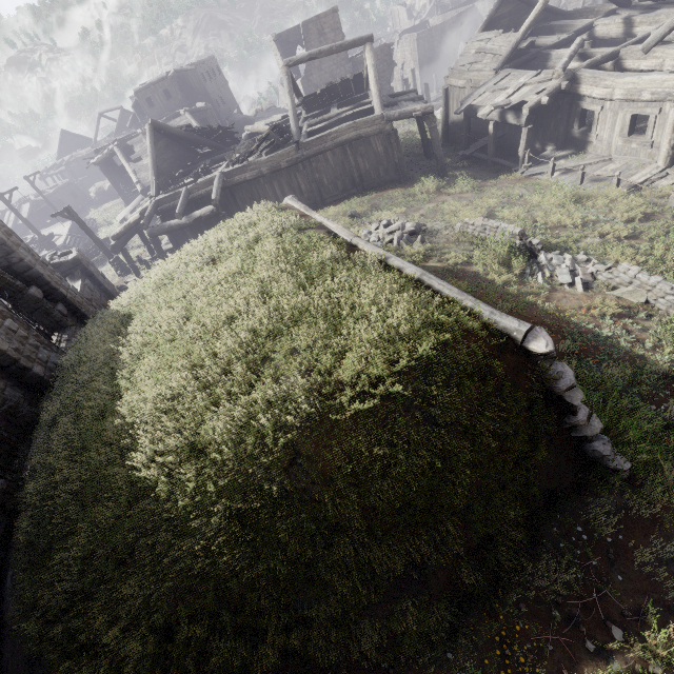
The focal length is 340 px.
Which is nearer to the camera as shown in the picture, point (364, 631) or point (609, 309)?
point (364, 631)

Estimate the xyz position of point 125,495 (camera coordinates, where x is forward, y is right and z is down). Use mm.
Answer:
(4016, -2516, 1889)

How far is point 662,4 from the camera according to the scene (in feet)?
56.5

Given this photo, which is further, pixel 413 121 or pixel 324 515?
pixel 413 121

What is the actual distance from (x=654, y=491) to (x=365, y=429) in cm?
441

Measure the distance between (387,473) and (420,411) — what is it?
814mm

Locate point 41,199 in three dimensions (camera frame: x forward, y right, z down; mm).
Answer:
(42750, -37473, -17434)

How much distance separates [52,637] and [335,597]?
3.14 metres

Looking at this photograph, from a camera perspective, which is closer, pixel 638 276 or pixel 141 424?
pixel 141 424

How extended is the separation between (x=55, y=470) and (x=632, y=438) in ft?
28.2

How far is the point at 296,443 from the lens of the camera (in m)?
3.95

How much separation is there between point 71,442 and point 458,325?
19.2ft

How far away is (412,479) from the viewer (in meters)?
3.82

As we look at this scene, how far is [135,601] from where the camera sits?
3.61 m

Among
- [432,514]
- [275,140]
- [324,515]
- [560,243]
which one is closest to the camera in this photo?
[324,515]

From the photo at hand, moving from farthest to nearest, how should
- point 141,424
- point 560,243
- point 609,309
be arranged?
point 560,243 → point 609,309 → point 141,424

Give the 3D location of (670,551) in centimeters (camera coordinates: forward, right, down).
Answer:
(444, 439, 282)

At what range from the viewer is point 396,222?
14.1 meters

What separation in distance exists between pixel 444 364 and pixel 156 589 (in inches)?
158

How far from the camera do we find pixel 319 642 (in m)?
3.77

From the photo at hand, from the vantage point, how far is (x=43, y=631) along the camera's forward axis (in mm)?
3717

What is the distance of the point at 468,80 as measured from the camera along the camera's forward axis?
20547 millimetres

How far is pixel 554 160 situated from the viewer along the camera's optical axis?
15328mm
